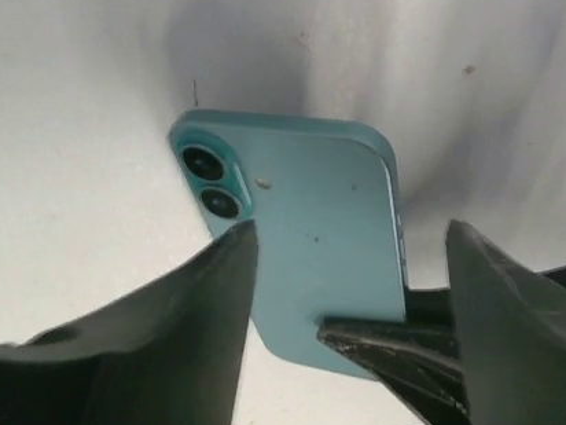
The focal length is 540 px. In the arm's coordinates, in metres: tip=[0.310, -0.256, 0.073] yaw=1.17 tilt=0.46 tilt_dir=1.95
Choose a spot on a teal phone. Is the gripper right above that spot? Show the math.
Teal phone: pixel (316, 180)
Spot straight below the gripper: (334, 198)
Gap right in the picture ≈ -0.005 m
Gap up in the picture ≈ 0.006 m
Picture right, in the arm's axes = (cos(yaw), sin(yaw)) = (cos(1.17), sin(1.17)) = (0.390, 0.921)
Picture up, in the arm's axes = (-sin(yaw), cos(yaw)) = (-0.921, 0.390)
Move = gap right × picture right + gap up × picture up = -0.005 × (0.390, 0.921) + 0.006 × (-0.921, 0.390) = (-0.007, -0.002) m
Target = tip + move = (0.310, -0.256) + (-0.007, -0.002) = (0.303, -0.258) m
Length of the move = √((-0.007)² + (-0.002)²) = 0.007 m
Lined up (within 0.02 m)? 0.007 < 0.02, so yes
